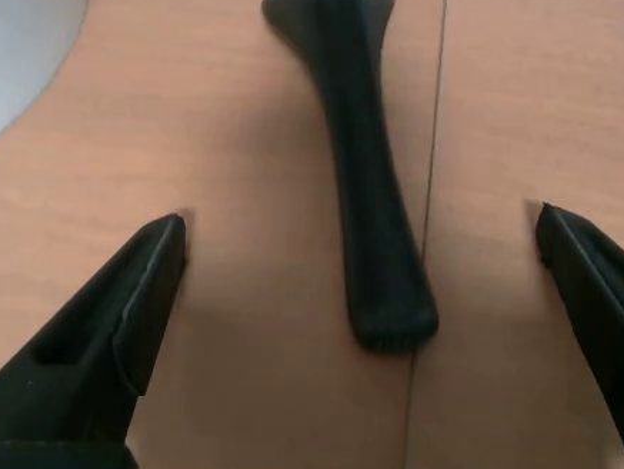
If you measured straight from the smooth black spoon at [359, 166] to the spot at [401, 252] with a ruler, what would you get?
approximately 1.2 inches
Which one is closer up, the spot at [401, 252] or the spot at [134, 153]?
the spot at [401, 252]
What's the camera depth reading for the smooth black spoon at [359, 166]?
approximately 5.6 inches
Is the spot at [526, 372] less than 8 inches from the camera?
yep
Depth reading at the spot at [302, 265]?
approximately 5.6 inches
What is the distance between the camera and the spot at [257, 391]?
approximately 5.1 inches
